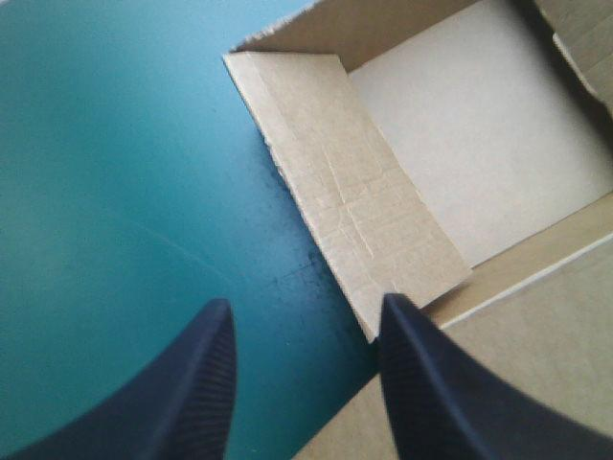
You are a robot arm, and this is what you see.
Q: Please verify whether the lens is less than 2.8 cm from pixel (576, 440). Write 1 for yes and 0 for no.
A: 0
